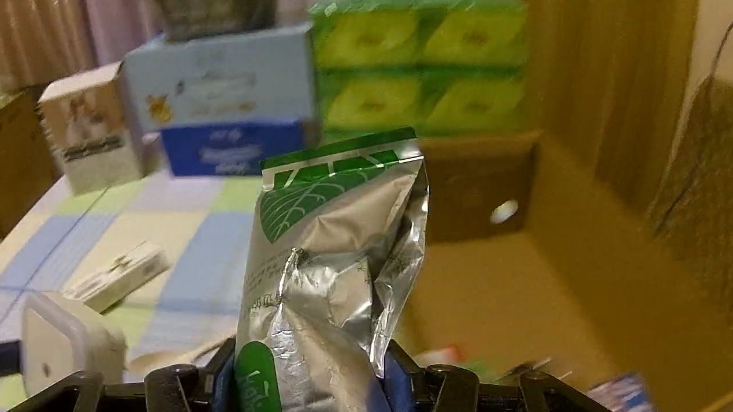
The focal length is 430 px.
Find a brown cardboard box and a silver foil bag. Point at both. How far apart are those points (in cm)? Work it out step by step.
Brown cardboard box: pixel (566, 282), depth: about 38.7 cm
Silver foil bag: pixel (335, 258), depth: about 12.5 cm
Difference across the image: about 25.8 cm
Depth difference = 38.7 - 12.5 = 26.2 cm
Distance = sqrt(difference across the image^2 + depth difference^2) = sqrt(25.8^2 + 26.2^2) = 36.8 cm
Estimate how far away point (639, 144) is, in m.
0.692
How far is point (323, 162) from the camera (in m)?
0.153
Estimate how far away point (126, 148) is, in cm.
62.9
